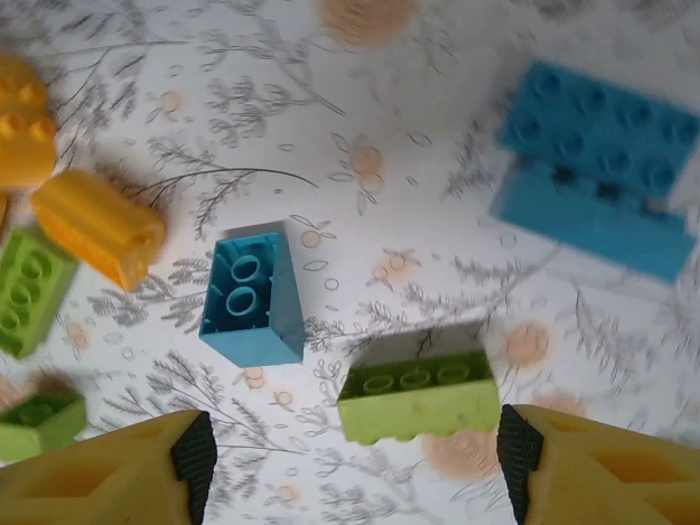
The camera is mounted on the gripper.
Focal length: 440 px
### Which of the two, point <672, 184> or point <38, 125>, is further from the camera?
point <38, 125>

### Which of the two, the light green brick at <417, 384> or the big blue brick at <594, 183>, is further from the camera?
the light green brick

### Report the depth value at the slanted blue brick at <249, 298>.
184 mm

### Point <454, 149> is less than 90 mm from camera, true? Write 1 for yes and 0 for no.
0

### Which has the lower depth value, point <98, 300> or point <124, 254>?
point <124, 254>

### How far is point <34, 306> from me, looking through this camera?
222 mm

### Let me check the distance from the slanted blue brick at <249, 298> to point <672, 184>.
164 mm

